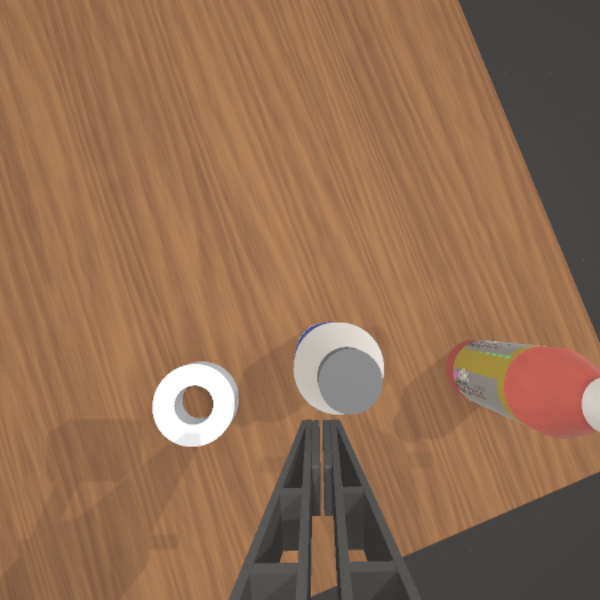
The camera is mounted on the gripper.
Operator: depth from camera for the bottle at (x=340, y=370)
Report lengths in centimetres. Tell me briefly.
Robot: Roughly 15.4 centimetres from the viewpoint.
Operator: Are the camera and the spot at pixel (x=363, y=71) more than 70 centimetres apart? Write 1 for yes and 0 for no.
Robot: 0
Operator: does the spot at pixel (x=242, y=490) sit further than 50 centimetres away from the lens
Write 1 for yes and 0 for no.
Robot: 0
Operator: From this vantage point, how far off is the spot at pixel (x=115, y=507)? Report lengths in centimetres. Tell me briefly.
Robot: 29.6 centimetres or so.
Operator: What's the range from the camera to the spot at pixel (x=134, y=232)? Report lengths in centimetres. Tell me briefly.
Robot: Estimated at 31.2 centimetres.
Operator: From this vantage point, how far off is the spot at pixel (x=155, y=376)? Report lengths in centimetres. Tell me briefly.
Robot: About 30.3 centimetres.
Operator: how far between the spot at pixel (x=363, y=71) and the bottle at (x=340, y=370)
Report lengths in centimetres. Tell me briefly.
Robot: Approximately 31.3 centimetres.
